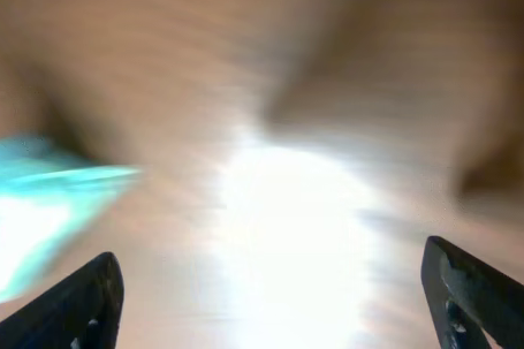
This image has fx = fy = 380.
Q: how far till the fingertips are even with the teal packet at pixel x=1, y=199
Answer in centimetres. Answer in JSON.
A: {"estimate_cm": 4.7}
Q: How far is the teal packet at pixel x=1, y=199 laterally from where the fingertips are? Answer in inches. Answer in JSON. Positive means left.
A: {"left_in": 3.9}
